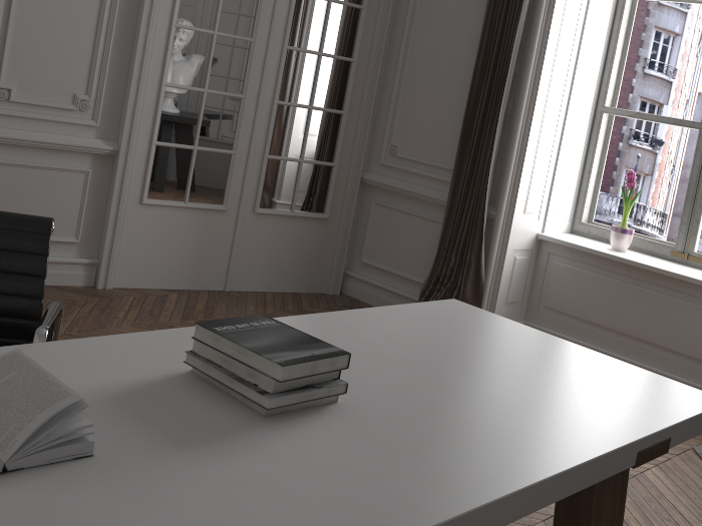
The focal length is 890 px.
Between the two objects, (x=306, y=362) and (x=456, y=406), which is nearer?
(x=306, y=362)

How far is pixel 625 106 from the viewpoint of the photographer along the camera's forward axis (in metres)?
7.94

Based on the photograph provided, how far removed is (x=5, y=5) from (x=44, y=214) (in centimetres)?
111

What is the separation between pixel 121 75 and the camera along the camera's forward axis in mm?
4790

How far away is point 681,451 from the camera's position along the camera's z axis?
4123 millimetres

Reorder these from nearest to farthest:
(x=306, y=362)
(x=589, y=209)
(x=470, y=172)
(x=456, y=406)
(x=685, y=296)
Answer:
(x=306, y=362) → (x=456, y=406) → (x=685, y=296) → (x=470, y=172) → (x=589, y=209)

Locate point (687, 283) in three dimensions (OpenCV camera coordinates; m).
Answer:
(1.79, 0.11, 4.71)

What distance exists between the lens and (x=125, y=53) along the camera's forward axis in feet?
15.6

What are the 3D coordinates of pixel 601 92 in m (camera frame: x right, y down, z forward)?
(1.54, -1.04, 5.31)

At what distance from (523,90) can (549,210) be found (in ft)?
2.59

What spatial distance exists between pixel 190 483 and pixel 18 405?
28 cm

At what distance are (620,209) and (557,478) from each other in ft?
22.3

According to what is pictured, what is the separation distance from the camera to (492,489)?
1.56m

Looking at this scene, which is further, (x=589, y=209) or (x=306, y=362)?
(x=589, y=209)

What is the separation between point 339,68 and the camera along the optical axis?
5399 millimetres

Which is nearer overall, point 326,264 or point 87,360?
point 87,360

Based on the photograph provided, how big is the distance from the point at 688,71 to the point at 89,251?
5.43 metres

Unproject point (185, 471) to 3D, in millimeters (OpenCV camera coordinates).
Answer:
(-254, 316, 1424)

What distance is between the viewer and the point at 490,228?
511 centimetres

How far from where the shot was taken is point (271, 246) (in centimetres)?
549

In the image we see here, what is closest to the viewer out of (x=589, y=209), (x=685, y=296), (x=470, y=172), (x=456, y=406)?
(x=456, y=406)

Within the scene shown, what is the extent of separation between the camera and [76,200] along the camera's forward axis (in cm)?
485

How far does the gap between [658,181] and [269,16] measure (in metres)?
4.36
